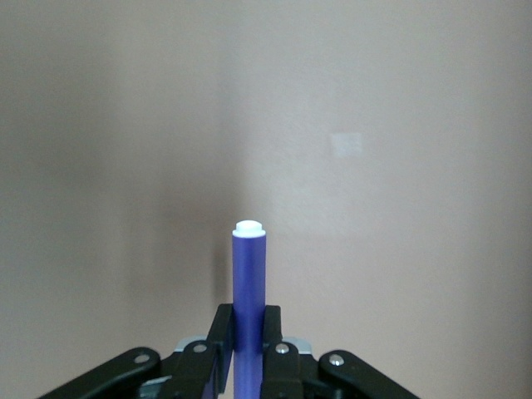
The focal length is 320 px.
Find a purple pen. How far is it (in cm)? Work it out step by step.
Position in the image: (248, 291)
Edge pixels: (233, 309), (264, 309)
Span in the image = 264 - 233 = 31 px
True span ≈ 1.5 cm
Distance = focal length · true span / span in the image = 320 · 1.5 / 31 = 15.5 cm
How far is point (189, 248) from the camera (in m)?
0.324
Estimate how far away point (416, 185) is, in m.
0.328
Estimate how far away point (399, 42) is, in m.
0.317
